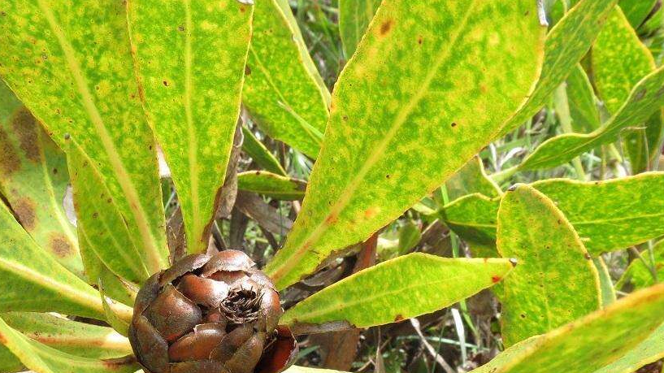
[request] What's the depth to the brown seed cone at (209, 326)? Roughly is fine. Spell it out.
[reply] twenty-eight centimetres
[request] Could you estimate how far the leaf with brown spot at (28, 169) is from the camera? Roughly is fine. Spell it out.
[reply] thirty-four centimetres
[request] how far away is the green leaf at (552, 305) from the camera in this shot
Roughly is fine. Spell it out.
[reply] thirty-one centimetres
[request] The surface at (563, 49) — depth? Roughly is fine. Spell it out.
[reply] thirty-three centimetres
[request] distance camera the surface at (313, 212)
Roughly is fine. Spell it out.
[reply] thirty-one centimetres
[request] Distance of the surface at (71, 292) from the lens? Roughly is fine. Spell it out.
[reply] thirty-one centimetres
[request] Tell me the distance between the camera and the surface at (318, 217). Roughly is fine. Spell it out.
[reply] thirty-one centimetres
